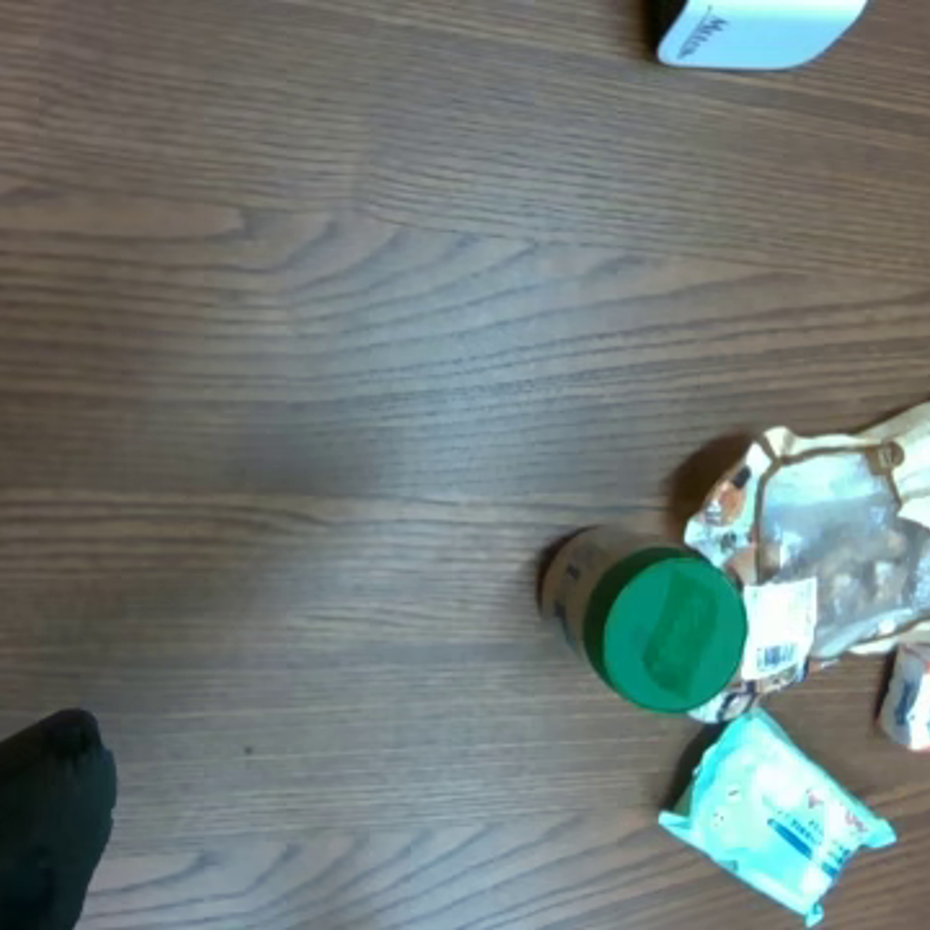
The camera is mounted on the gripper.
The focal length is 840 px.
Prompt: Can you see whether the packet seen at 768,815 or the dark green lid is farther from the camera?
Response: packet

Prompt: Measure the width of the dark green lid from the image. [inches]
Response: 2.6

